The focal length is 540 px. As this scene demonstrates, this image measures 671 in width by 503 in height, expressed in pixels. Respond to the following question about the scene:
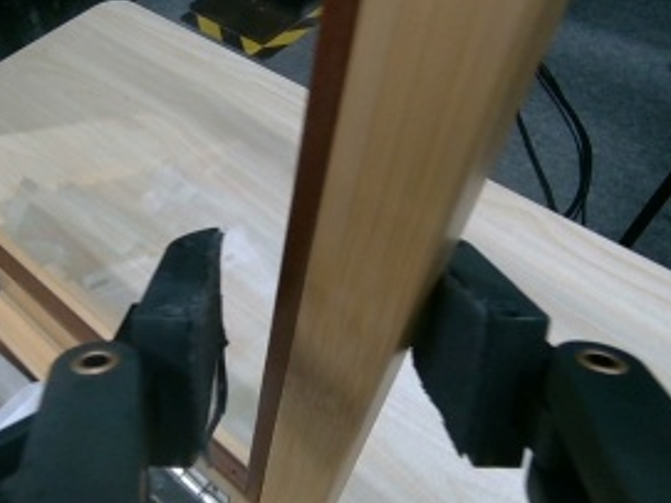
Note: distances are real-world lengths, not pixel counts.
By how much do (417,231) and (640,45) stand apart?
1657 mm

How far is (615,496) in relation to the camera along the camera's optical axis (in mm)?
55

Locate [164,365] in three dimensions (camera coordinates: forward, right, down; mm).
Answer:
(69, -23, 15)

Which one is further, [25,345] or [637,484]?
[25,345]

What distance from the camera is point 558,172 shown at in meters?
1.21

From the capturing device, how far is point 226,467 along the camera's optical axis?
16.6 cm

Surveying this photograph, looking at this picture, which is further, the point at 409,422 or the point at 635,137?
the point at 635,137

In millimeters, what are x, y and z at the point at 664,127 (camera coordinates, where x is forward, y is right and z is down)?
(1289, 727, -278)

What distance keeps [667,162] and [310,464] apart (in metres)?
1.34

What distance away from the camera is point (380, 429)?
26.6 centimetres

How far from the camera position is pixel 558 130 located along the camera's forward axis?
1.28m

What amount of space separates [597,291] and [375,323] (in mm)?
268

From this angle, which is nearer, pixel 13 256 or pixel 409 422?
pixel 13 256

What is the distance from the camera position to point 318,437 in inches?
4.18

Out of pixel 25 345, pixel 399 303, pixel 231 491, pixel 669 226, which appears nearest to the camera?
pixel 399 303

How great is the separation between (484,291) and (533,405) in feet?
0.05

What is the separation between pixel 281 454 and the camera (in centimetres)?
12.5

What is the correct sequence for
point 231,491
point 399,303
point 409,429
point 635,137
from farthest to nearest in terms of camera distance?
point 635,137
point 409,429
point 231,491
point 399,303

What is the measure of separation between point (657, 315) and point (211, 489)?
25.0 centimetres

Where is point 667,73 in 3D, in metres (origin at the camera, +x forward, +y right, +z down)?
(1.390, 0.792, -0.432)

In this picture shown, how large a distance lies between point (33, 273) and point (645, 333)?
29.7 centimetres

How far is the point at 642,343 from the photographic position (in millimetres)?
297

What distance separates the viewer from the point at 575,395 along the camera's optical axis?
66mm
